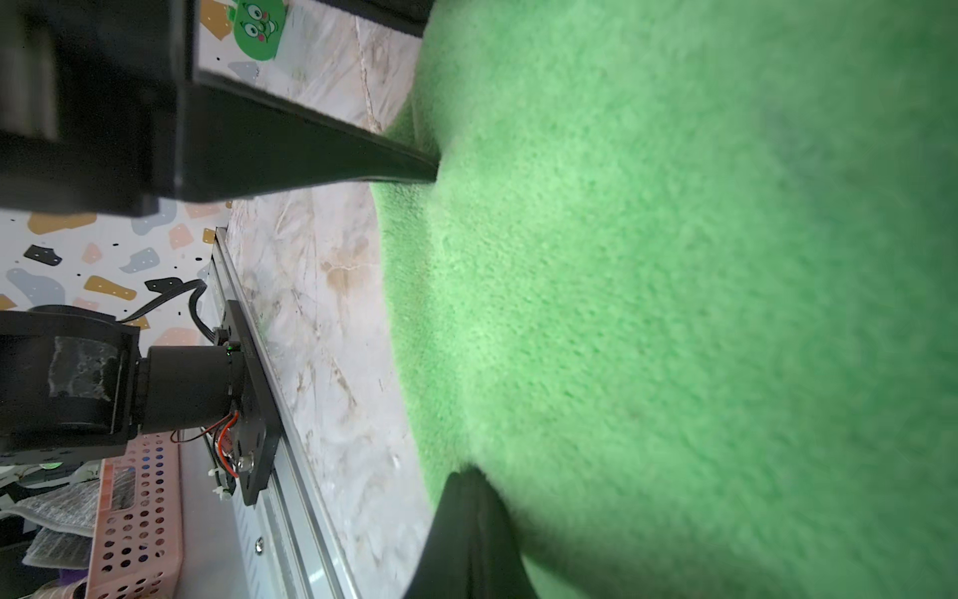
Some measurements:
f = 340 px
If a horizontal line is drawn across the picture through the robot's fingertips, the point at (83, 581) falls below it.
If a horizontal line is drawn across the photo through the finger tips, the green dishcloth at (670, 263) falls above it.
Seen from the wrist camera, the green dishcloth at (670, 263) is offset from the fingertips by 3.4 cm right.
